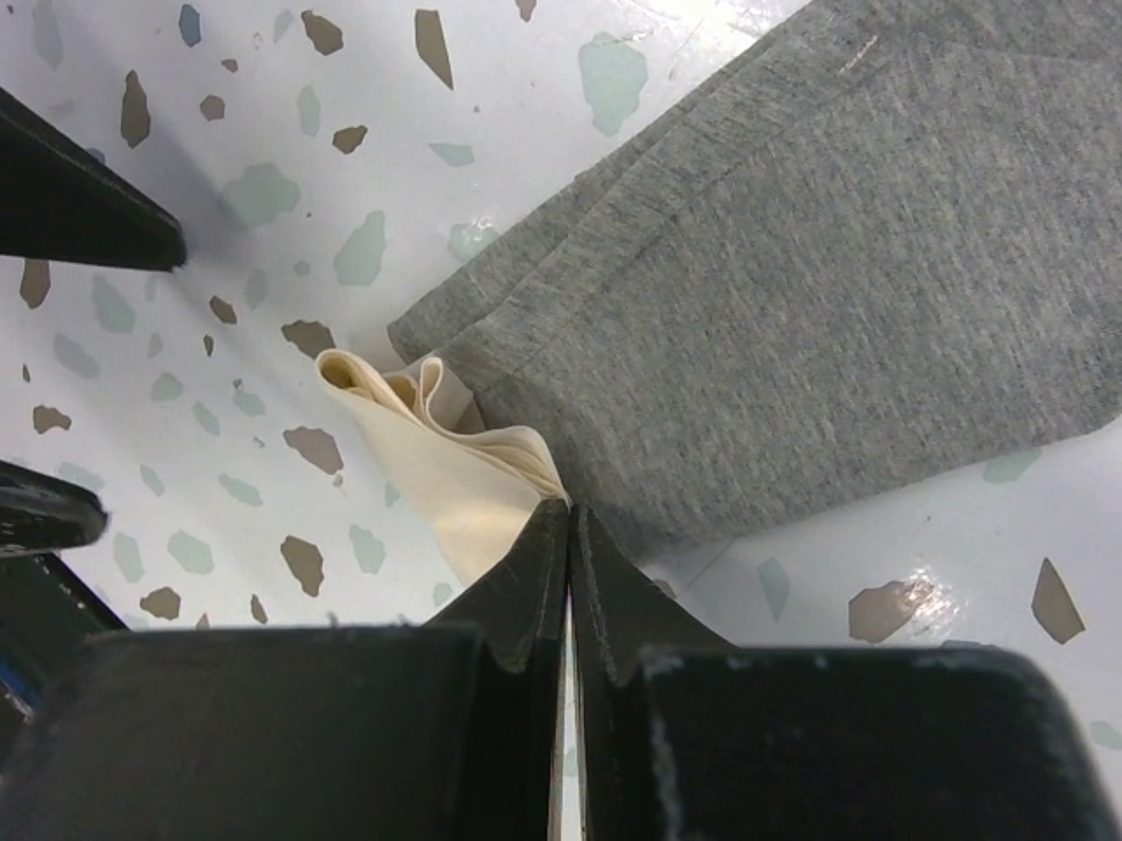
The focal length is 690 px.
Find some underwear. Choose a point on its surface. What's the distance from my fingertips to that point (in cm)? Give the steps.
Where the fingertips would meet: pixel (568, 514), depth: about 14.9 cm
Underwear: pixel (842, 298), depth: about 14.0 cm
Forward = object depth - fingertip depth = 14.0 - 14.9 = -0.9 cm
Right of the fingertips: about 5.6 cm
Down from the fingertips: about -4.5 cm
Total distance = sqrt(forward^2 + right^2 + down^2) = sqrt((-0.9)^2 + 5.6^2 + (-4.5)^2) = 7.2 cm
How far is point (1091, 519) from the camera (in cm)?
13.5
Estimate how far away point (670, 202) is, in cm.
14.5
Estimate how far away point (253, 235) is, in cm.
18.7
